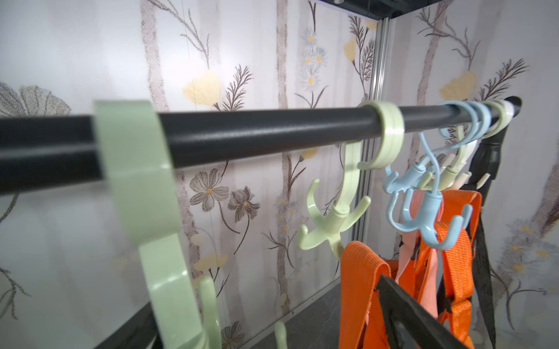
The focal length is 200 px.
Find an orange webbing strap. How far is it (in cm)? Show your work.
Location: (457, 257)
Edges: (445, 288), (473, 288)
Size in the image = 473 - 445 = 28 px
Real size ~ 2.7 cm
Depth = focal length * real size / size in the image = 200 * 2.7 / 28 = 19.3 cm
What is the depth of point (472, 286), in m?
0.197
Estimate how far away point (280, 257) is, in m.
0.687
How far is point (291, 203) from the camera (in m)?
0.664
